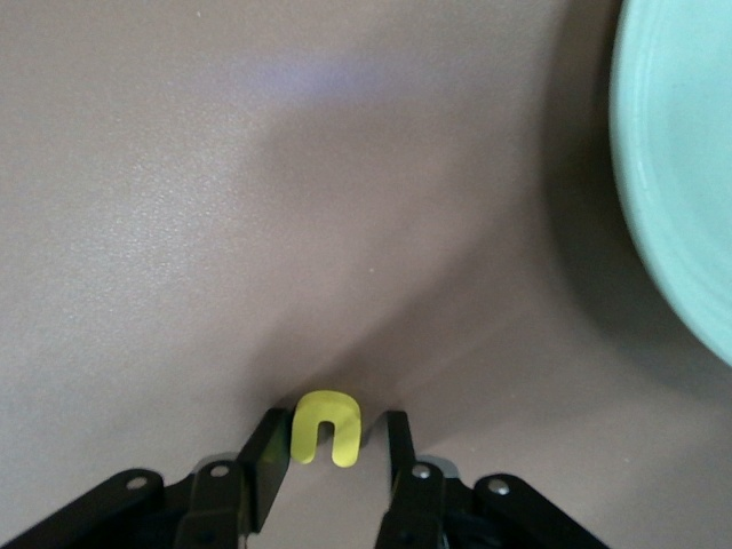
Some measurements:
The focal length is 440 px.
### Estimate how far from the lens the spot at 627,320 is. I need it in m.
0.148

### Estimate how far from the lens the spot at 658,48 is. I need it in m.
0.122

### Estimate how far from the lens the spot at 389,26 is. I need it in m.
0.126

### Estimate how far from the lens the spot at 39,276 is. I need it in m.
0.141

### Estimate how far from the lens the spot at 644,468 is. I need it in m.
0.163

### Estimate how far from the lens the spot at 455,41 is. I need it in m.
0.128

